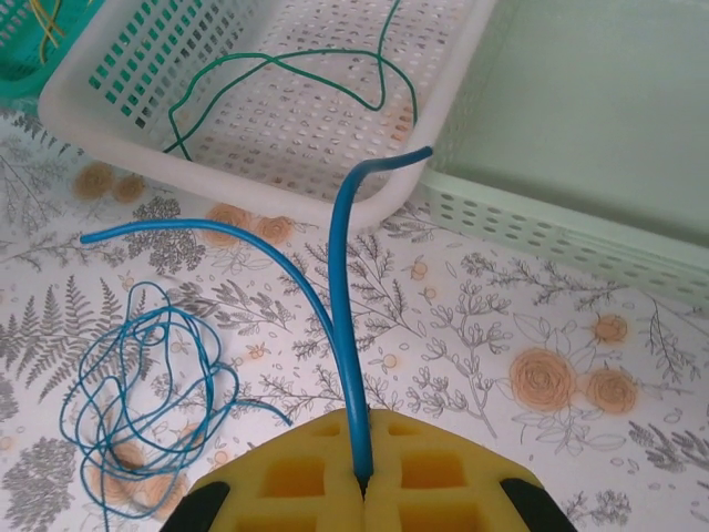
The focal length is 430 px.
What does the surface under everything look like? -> White with a floral and leaf print
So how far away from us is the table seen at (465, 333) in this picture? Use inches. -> Around 11.4 in
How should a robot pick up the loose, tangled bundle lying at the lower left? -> Grasp it gently around several strands and lift slowly so it doesn't snag or tighten.
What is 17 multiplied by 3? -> 51
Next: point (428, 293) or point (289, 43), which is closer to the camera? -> Point (428, 293)
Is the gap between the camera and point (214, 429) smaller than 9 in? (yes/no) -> No
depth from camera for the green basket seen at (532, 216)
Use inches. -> Around 8.9 in
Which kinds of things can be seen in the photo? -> Cables, plastic baskets and a yellow gripper
